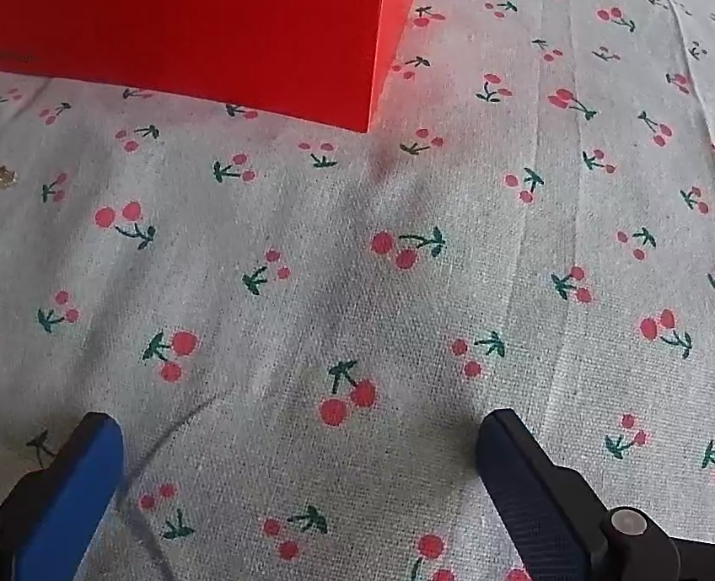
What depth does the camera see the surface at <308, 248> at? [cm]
About 13.6 centimeters
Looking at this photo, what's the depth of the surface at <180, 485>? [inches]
About 4.2 inches
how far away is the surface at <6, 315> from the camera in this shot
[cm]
About 12.2 centimeters
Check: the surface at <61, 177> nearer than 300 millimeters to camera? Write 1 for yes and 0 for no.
1
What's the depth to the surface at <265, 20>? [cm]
About 12.5 centimeters
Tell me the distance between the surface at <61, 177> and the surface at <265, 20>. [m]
About 0.080 meters
